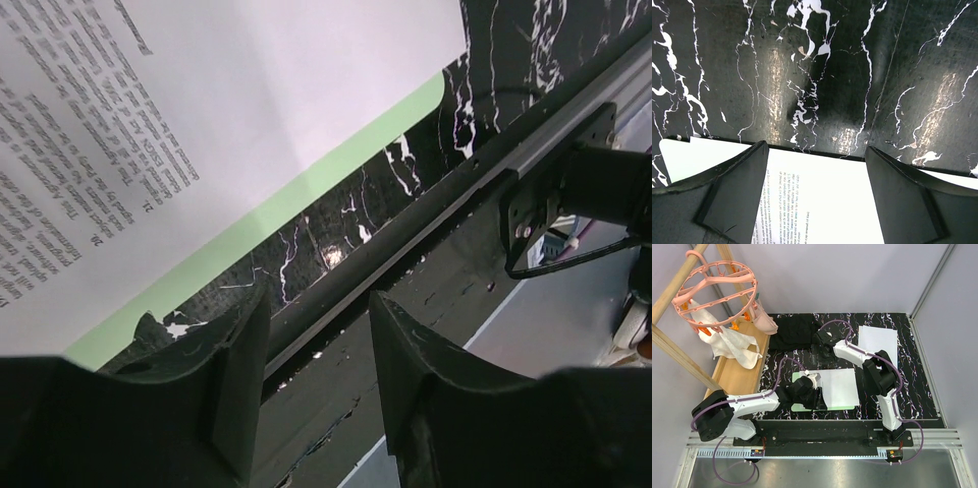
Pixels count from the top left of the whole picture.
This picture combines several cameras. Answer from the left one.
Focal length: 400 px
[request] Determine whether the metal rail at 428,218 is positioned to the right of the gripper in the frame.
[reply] Yes.
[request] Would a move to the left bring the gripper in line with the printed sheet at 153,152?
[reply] Yes.
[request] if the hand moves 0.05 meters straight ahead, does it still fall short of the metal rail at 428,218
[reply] Yes.
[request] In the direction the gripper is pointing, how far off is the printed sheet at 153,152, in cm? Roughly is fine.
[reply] 4 centimeters forward.
